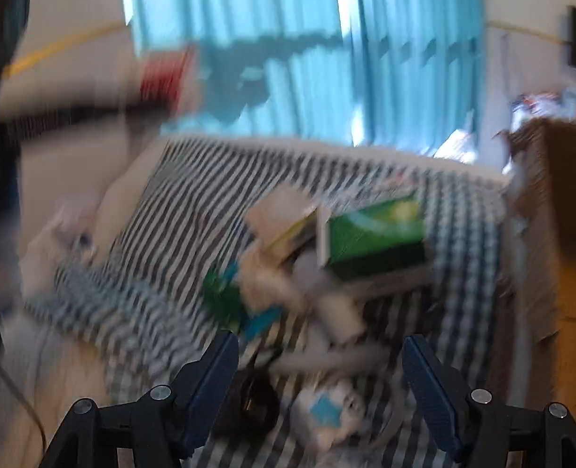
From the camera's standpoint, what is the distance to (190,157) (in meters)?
0.567

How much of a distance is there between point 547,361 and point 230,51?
1266 mm

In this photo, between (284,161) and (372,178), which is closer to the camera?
(372,178)

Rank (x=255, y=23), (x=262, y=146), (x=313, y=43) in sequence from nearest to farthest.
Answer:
(x=262, y=146)
(x=255, y=23)
(x=313, y=43)

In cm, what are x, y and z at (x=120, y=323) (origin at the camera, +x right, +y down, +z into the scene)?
(-21.5, 10.6, 31.1)

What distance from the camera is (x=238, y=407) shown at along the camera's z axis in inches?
9.13

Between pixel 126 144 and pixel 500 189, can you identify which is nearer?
pixel 500 189

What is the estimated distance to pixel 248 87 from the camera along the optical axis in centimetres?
111.5

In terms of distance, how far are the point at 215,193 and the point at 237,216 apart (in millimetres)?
70

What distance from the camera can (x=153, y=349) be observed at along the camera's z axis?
12.04 inches

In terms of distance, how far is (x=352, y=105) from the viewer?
2044mm

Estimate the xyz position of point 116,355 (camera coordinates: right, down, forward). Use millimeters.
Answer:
(-196, 129, 264)

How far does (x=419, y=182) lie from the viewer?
1.269 feet

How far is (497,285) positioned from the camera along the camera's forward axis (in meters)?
0.235

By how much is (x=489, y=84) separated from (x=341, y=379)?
2017mm

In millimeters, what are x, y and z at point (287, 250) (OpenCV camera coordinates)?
(0, 16, 294)

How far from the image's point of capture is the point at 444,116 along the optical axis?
175.6 centimetres

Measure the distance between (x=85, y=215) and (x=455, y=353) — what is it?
31.98 inches

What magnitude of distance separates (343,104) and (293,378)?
6.740 ft

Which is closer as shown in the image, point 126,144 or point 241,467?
point 241,467

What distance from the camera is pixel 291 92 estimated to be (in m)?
1.375

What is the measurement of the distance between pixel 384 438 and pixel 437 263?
0.608 ft

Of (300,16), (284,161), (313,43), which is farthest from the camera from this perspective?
(313,43)
